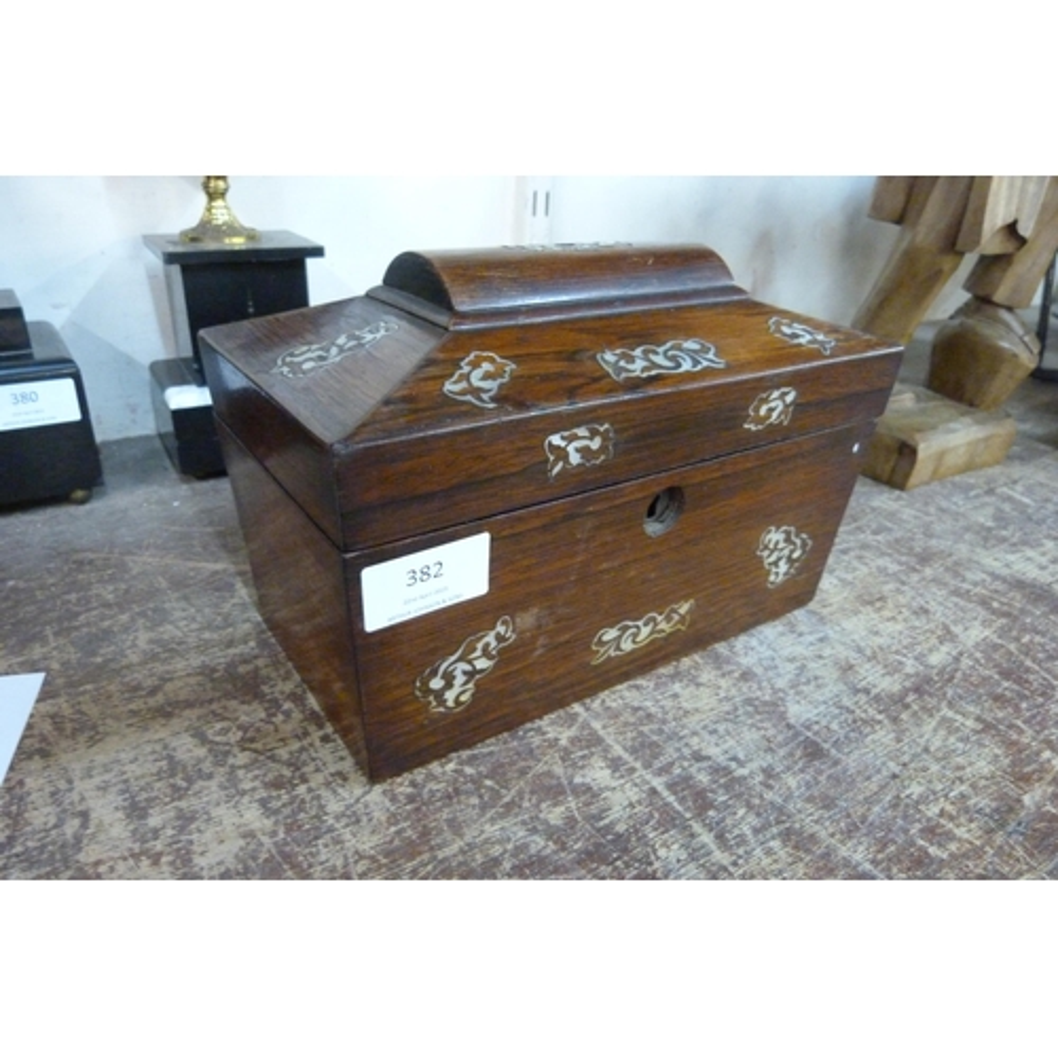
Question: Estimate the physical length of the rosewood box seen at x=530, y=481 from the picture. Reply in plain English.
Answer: Judging from the image, the rosewood box seen at x=530, y=481 is about 10.8 inches long.

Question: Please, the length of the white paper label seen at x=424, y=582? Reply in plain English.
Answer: The maximum extent of the white paper label seen at x=424, y=582 is roughly 2.0 inches.

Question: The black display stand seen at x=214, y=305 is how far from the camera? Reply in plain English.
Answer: The range from the camera to the black display stand seen at x=214, y=305 is 24.9 inches.

